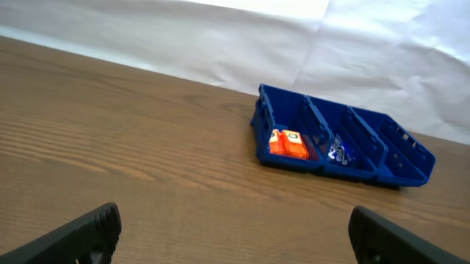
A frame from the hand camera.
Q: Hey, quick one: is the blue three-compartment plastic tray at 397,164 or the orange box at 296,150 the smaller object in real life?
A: orange box
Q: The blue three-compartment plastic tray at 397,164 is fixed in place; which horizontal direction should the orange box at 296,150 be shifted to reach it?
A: right
